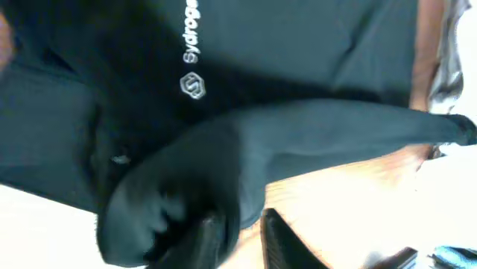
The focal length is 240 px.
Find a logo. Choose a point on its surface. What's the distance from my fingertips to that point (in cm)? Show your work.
Where the fingertips would meet: at (237, 220), depth ≈ 9.5 cm
Logo: at (195, 86), depth ≈ 21.8 cm
Ahead = object depth - fingertip depth = 21.8 - 9.5 = 12.3 cm
Right of the fingertips ≈ -3.9 cm
Down from the fingertips ≈ -7.7 cm
Total distance = sqrt(ahead^2 + right^2 + down^2) = sqrt(12.3^2 + (-3.9)^2 + (-7.7)^2) = 15.0 cm
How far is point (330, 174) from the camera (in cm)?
35.5
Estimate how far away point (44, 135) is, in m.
0.164
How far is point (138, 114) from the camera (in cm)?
19.2
